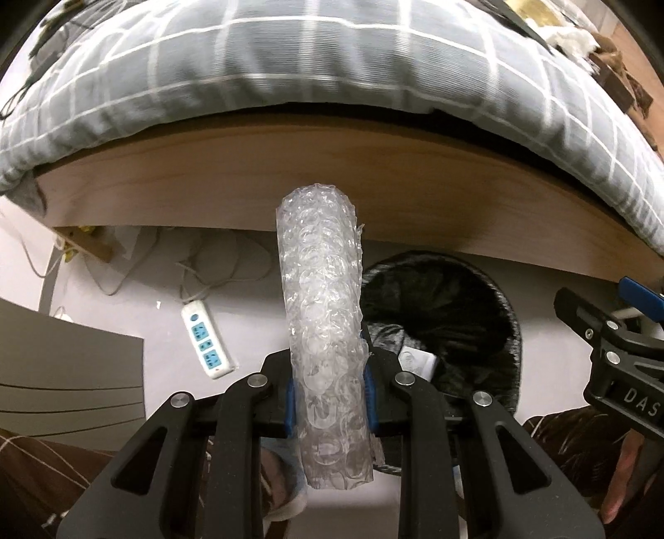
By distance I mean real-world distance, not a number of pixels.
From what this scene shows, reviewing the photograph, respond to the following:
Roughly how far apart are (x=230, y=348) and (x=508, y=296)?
69.4 cm

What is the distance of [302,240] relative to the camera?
0.111 m

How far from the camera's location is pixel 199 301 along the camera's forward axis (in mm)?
505

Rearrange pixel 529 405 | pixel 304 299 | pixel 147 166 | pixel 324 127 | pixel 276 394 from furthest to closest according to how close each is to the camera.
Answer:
pixel 529 405, pixel 147 166, pixel 324 127, pixel 304 299, pixel 276 394

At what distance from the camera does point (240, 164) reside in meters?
0.193

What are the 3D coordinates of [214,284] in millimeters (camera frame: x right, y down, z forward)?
(-264, 26, 543)

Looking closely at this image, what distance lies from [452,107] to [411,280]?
265 mm

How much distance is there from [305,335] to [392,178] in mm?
160

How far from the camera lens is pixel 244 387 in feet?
0.238

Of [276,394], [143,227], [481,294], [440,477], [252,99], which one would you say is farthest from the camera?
[143,227]

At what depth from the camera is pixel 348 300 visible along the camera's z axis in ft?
0.322

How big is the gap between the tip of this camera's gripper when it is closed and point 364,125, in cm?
13.8

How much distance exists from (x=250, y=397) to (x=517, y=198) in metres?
0.258

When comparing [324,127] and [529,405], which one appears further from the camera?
[529,405]

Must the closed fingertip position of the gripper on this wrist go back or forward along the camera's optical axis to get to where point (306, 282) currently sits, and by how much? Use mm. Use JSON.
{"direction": "back", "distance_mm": 31}

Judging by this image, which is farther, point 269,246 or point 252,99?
point 269,246

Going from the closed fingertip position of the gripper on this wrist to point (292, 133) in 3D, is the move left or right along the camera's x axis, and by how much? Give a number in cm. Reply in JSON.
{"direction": "left", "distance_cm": 2.6}

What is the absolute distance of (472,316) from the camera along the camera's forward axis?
0.343 meters

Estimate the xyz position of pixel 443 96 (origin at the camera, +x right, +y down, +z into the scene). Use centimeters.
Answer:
(5.8, -8.9, 9.7)

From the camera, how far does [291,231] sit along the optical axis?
116 millimetres

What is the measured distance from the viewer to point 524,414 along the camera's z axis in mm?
456

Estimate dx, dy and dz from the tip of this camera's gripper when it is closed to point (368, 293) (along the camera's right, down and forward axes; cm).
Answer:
(5.1, -0.7, 19.9)

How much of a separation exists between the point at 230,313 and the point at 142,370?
0.291 m

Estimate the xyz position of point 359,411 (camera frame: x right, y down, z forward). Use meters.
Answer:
(0.010, 0.048, 0.078)

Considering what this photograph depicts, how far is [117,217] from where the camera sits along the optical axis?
286mm

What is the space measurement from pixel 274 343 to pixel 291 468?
0.265 meters

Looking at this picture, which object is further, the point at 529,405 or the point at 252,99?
the point at 529,405
